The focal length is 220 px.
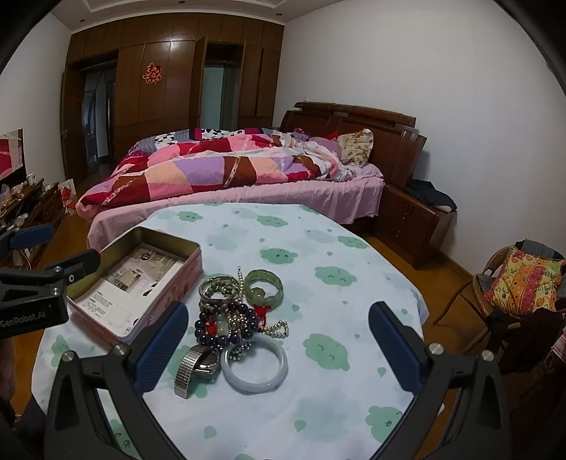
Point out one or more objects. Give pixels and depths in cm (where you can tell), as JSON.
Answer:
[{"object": "table", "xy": [336, 248], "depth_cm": 42.0}, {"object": "pale bangle", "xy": [254, 364]}, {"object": "open tin box", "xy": [142, 283], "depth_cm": 28.8}]

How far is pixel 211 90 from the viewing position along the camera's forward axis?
10.420 ft

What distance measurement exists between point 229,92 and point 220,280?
3878mm

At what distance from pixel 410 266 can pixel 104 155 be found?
18.551ft

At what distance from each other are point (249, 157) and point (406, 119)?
1.360 meters

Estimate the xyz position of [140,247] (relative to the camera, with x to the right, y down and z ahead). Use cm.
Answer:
(-25.8, 1.1, 35.4)

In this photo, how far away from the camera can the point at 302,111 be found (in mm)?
2481

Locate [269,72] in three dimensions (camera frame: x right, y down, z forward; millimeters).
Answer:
(-120, -2827, 2824)

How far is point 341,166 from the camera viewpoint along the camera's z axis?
1396 millimetres

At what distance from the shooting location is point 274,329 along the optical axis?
0.859 ft

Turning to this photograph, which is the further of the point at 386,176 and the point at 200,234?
the point at 386,176

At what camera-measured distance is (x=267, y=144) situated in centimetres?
148.9

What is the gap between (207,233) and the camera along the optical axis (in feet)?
1.404

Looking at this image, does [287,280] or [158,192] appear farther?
[158,192]

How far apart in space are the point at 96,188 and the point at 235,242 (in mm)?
901

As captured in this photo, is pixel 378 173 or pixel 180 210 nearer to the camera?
pixel 180 210

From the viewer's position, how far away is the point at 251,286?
326 millimetres

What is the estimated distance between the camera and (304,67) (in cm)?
237.2
